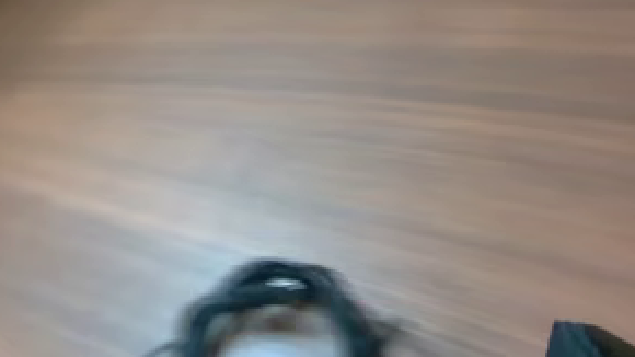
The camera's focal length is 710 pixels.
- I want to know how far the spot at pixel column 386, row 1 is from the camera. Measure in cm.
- Looks like 58.3 cm.
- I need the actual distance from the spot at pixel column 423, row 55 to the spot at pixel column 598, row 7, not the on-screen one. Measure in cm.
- About 11.9 cm.
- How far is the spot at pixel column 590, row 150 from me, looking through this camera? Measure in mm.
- Around 435 mm.
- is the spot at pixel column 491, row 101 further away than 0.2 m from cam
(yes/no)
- yes
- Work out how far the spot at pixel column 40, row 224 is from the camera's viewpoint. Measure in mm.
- Roughly 575 mm from the viewpoint.
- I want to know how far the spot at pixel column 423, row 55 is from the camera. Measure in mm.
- Maybe 531 mm.
